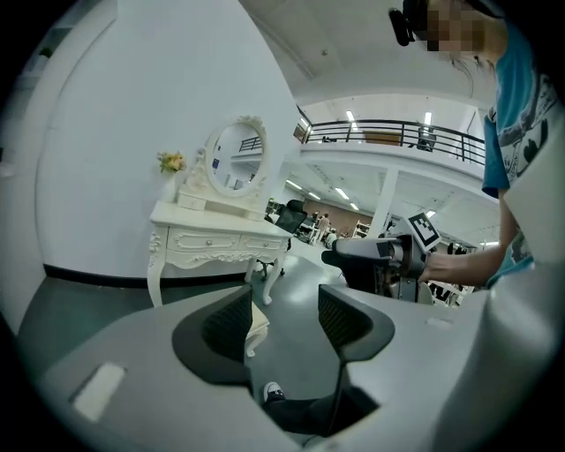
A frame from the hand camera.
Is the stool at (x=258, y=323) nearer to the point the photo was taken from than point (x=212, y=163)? Yes
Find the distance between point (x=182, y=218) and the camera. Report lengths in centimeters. Estimated at 57.0 centimeters.
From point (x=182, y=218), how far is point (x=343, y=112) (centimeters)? Looks like 492.8 centimeters.
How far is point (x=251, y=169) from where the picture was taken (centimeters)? It's about 115.0 centimeters away.
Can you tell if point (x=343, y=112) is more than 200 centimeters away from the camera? Yes
